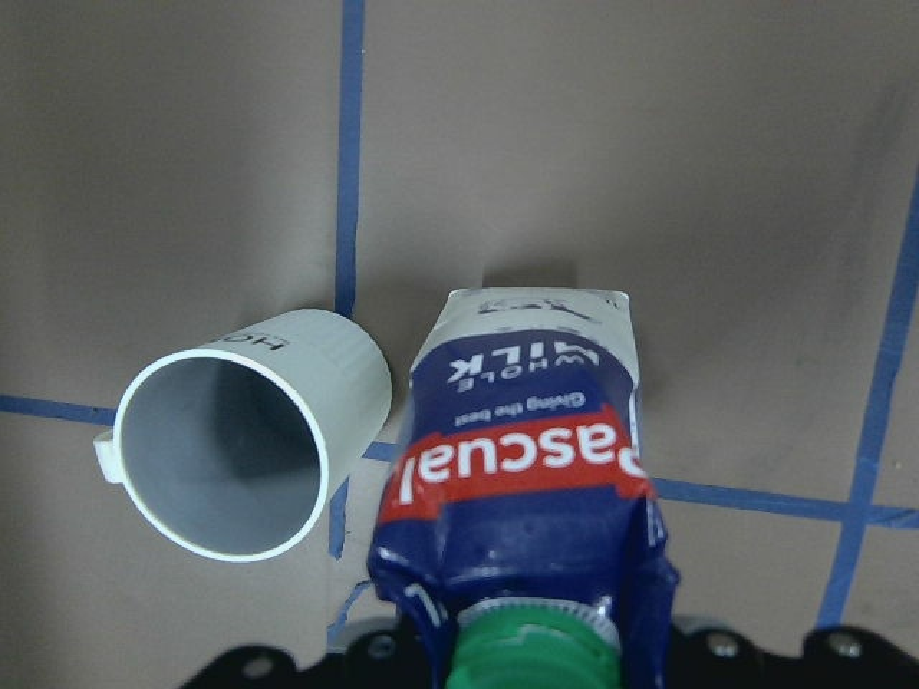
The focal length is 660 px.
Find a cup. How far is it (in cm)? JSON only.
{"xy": [237, 434], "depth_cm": 31.1}
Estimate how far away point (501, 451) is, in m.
0.135
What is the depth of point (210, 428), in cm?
29.5
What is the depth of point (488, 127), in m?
0.286
